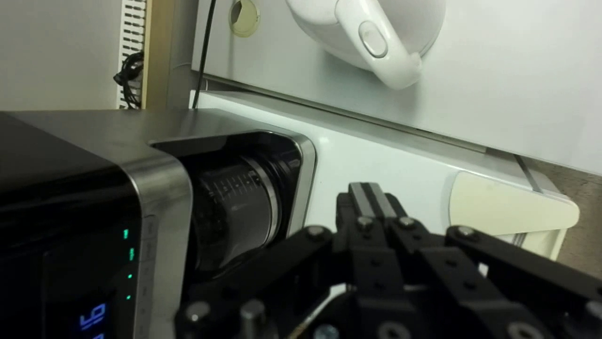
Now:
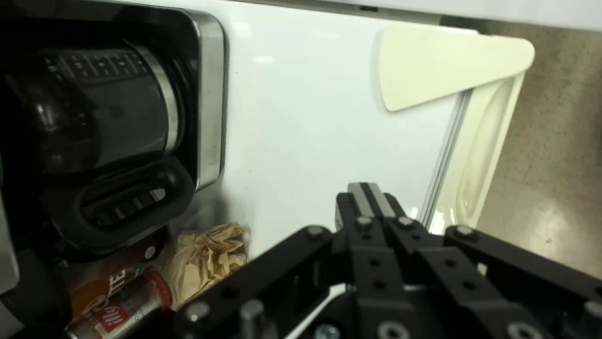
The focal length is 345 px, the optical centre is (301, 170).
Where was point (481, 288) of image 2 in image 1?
on the gripper
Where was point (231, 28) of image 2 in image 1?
[319, 144]
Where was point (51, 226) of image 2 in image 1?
hidden
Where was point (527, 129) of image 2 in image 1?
hidden
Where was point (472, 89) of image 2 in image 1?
[526, 233]
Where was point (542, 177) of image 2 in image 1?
hidden
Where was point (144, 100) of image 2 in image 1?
[257, 208]
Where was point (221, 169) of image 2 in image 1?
hidden
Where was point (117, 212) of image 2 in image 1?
hidden
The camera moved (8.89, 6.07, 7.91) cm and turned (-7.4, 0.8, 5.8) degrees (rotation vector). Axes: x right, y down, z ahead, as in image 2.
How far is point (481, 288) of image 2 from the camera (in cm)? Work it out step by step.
In image 1: it moves with the camera, so can't triangulate
Depth by eye ≈ 8.9 cm
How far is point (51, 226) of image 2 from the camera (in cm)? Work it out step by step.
In image 1: hidden, so can't triangulate
Depth by eye ≈ 25.3 cm
